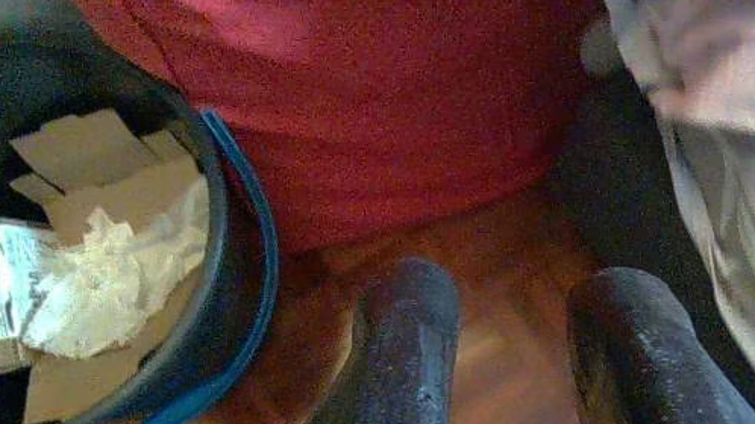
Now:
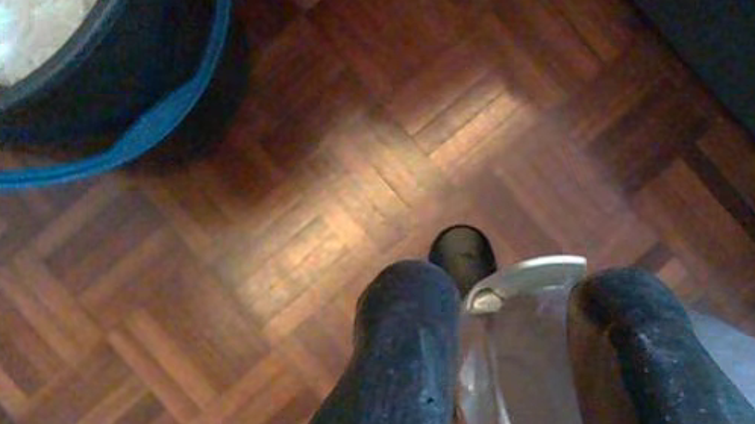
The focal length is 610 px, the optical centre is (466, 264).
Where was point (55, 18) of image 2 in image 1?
[108, 300]
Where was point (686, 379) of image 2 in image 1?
on the gripper
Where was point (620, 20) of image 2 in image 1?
hidden
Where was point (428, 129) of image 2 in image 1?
hidden
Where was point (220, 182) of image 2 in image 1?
out of view
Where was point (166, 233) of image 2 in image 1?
out of view
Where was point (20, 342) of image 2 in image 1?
out of view
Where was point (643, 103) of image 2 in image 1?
hidden
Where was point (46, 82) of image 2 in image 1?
[91, 419]
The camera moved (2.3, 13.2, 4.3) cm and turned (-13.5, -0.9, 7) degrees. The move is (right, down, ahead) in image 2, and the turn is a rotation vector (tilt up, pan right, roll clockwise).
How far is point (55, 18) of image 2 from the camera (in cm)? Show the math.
Match in image 1: (108, 300)
Lens distortion: small
Corrected for the turn = (108, 300) rotated by (13.5, 0.9, -7) degrees = (117, 199)
Parallax in y = 199 - 18 = 181 px
Pixels from centre = 199 - 264 = -65 px
Depth = (focal length * move down - pixels from centre * move ahead) / parallax = (610 * 13.2 - (-65) * 4.3) / 181 = (8052 - (-279.5)) / 181 = 8331.5 / 181 = 46.0 cm
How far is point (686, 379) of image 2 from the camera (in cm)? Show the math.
Match in image 1: it moves with the camera, so can't triangulate
Estimated depth: about 6.8 cm
